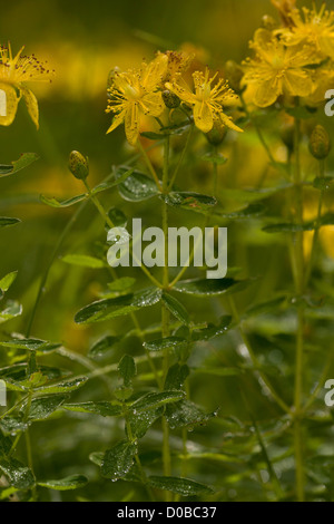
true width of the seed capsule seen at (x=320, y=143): 6 mm
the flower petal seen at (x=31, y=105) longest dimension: 12 mm
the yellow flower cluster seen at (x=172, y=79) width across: 36 mm
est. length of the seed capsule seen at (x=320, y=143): 10 mm
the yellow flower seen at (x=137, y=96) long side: 27 mm
